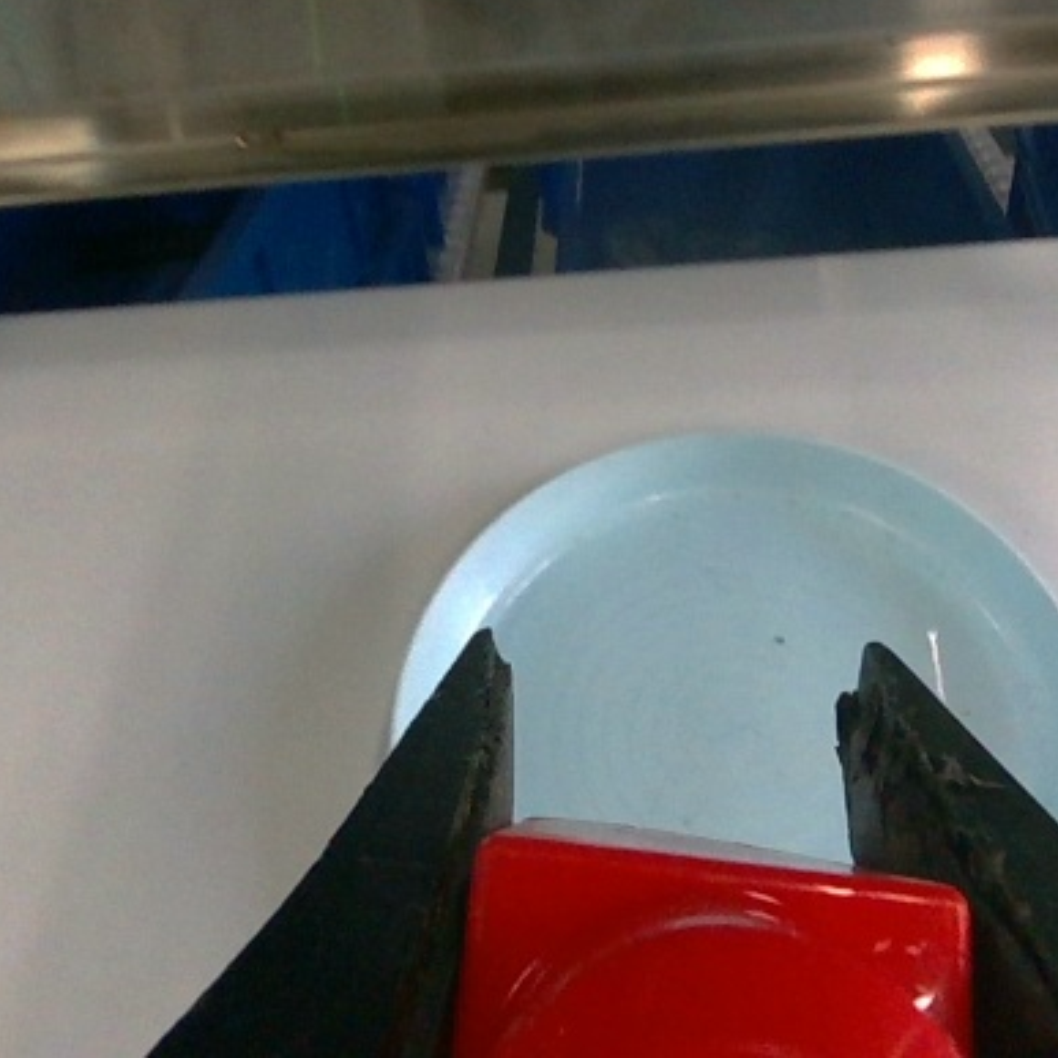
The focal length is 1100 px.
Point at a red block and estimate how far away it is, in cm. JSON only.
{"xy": [717, 950], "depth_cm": 6.6}
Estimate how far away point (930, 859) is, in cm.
7.7
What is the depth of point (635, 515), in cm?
34.7
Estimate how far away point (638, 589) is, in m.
0.331
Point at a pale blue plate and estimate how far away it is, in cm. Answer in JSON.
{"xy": [747, 652], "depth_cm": 31.4}
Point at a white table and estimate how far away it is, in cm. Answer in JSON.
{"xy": [12, 570], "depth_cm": 36.5}
